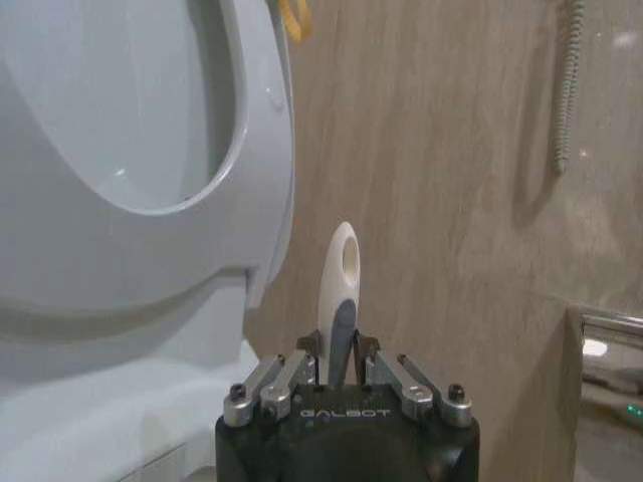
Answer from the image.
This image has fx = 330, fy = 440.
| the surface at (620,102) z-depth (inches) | 19.5 |
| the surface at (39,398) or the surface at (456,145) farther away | surface at (456,145) |
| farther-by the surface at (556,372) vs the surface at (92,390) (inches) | 10.4 |
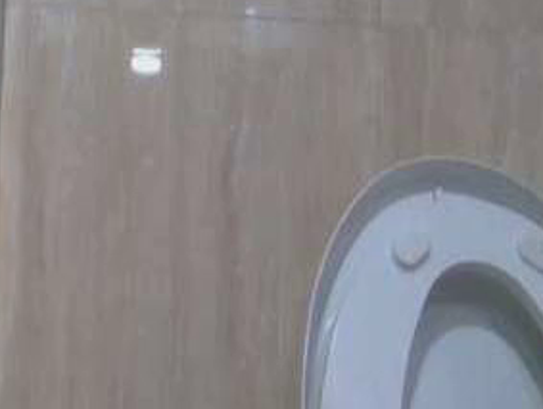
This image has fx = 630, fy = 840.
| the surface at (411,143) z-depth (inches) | 39.8 |
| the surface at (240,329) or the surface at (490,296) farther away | surface at (240,329) |
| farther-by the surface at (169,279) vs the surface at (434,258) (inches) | 8.9 |
